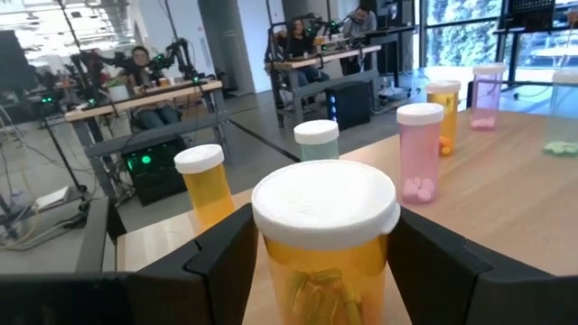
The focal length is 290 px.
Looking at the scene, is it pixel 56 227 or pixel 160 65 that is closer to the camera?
pixel 56 227

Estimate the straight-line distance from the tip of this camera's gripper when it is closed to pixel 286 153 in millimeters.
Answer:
2850

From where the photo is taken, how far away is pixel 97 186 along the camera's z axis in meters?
2.703

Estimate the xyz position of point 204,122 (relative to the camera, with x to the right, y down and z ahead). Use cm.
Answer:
(-84.4, -41.5, 282.0)

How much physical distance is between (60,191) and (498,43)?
17.277 ft

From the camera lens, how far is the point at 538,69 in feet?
11.736

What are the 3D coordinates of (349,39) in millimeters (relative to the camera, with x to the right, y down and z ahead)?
(688, -1498, 3463)

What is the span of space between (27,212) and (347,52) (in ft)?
11.016

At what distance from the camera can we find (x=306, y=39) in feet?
10.680

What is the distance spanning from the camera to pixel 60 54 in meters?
3.023

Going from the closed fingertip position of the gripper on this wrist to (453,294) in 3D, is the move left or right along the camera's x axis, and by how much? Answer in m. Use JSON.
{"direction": "right", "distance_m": 0.026}

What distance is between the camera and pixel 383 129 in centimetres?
305.9

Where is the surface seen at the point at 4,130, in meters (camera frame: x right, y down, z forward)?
(-2.114, -0.257, 2.134)

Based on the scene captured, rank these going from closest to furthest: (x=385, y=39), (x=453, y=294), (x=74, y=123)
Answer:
(x=453, y=294) → (x=74, y=123) → (x=385, y=39)

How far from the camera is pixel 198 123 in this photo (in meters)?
2.803

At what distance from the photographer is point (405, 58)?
13.633 ft

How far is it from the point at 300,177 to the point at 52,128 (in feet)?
10.607

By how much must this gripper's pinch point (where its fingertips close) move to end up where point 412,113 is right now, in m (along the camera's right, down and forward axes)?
(0.064, -0.051, 0.071)

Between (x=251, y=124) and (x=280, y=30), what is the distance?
131.6 cm

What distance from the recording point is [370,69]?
352.0 cm

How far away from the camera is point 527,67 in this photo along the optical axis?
3649mm

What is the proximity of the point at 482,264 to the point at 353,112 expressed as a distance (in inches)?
129.71

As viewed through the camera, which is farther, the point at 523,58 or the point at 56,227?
the point at 523,58

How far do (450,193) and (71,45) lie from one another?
12.921 ft

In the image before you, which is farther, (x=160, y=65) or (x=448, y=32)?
(x=448, y=32)

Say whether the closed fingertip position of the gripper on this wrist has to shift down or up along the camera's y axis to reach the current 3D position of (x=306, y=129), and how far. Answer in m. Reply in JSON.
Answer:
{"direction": "up", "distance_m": 0.041}

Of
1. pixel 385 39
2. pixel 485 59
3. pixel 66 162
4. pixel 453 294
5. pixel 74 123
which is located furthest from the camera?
pixel 485 59
